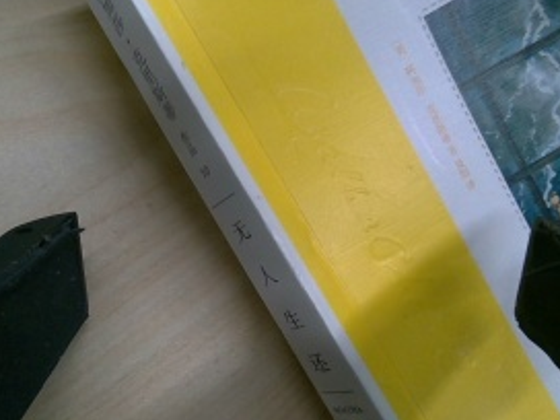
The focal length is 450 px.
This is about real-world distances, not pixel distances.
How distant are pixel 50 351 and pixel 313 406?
6.6 cm

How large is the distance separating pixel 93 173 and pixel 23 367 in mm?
54

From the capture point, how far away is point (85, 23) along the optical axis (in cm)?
12.0

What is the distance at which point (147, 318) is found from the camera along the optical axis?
10.1 cm

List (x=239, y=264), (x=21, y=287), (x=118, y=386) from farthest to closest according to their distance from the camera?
(x=239, y=264), (x=118, y=386), (x=21, y=287)

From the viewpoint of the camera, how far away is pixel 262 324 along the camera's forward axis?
11.3cm

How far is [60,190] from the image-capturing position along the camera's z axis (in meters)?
0.102

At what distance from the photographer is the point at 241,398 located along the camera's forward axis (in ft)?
0.342

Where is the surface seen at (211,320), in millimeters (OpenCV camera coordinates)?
(-17, 27, 107)

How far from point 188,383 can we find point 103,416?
0.019 metres

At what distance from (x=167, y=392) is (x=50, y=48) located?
0.091 m

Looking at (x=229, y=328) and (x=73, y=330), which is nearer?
(x=73, y=330)

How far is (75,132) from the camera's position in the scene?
0.108 m

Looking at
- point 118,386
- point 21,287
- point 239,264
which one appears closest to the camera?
point 21,287

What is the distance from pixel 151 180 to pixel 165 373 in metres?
0.047

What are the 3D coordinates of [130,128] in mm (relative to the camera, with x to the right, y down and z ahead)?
(-39, -21, 115)

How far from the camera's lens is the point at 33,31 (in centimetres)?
11.3

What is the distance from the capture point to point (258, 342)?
0.111 metres

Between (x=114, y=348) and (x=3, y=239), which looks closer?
(x=3, y=239)

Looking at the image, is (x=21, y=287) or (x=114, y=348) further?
(x=114, y=348)

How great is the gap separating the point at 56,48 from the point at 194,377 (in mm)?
91

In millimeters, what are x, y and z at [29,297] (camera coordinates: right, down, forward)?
(-37, 13, 64)

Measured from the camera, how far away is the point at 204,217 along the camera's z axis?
0.381 ft
